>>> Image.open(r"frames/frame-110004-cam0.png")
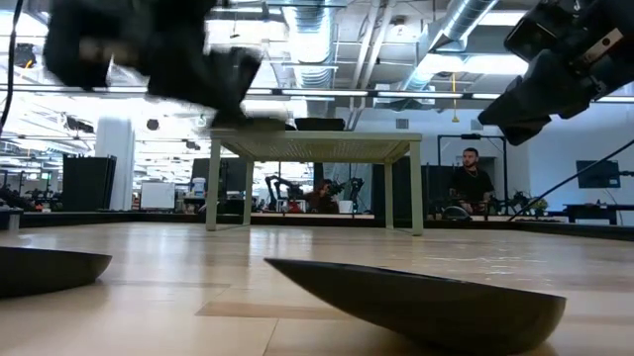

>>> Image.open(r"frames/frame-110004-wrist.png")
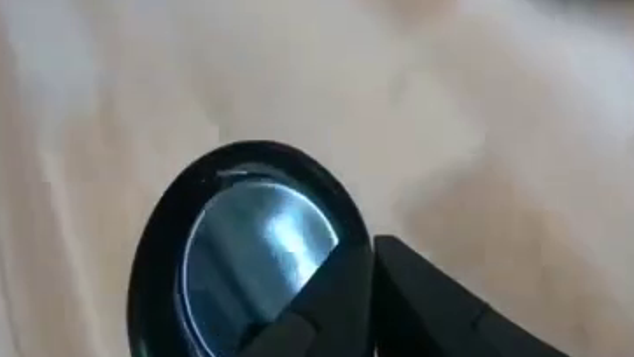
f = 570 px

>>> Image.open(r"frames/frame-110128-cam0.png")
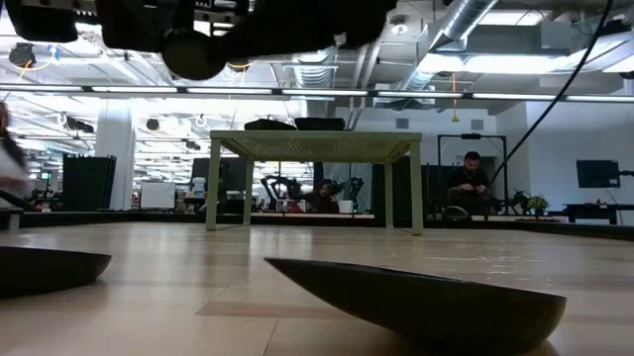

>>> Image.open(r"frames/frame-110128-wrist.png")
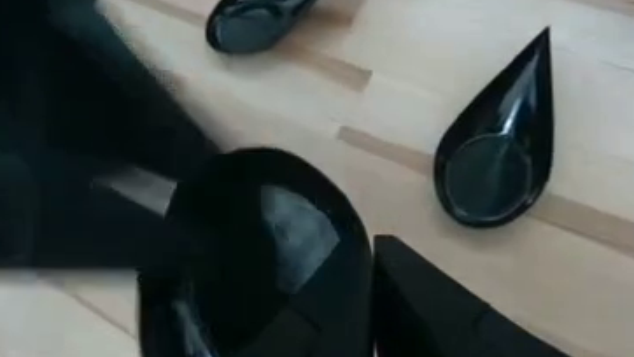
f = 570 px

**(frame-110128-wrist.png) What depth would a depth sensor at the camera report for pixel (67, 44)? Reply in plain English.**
It's about 12.2 centimeters away.

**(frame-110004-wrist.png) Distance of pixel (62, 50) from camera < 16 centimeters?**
no

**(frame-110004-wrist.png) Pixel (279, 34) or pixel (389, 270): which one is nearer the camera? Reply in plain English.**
The nearer one is pixel (389, 270).

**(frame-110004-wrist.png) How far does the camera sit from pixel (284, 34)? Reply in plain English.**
Roughly 27.8 centimeters from the viewpoint.

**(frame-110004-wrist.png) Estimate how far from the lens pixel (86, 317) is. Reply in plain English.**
It's 23.9 centimeters away.

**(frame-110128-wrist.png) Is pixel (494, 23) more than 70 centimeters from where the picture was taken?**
no

